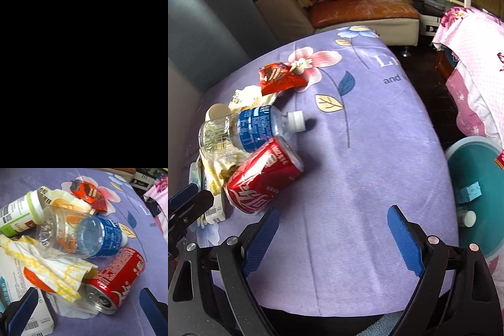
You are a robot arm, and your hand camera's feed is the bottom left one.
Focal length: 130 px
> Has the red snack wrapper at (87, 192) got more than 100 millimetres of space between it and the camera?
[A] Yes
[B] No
[A] Yes
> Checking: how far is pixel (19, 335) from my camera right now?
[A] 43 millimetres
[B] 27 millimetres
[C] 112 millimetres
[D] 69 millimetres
[D] 69 millimetres
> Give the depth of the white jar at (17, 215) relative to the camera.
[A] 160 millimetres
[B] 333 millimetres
[A] 160 millimetres
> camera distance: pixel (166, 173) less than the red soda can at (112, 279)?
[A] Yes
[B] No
[B] No
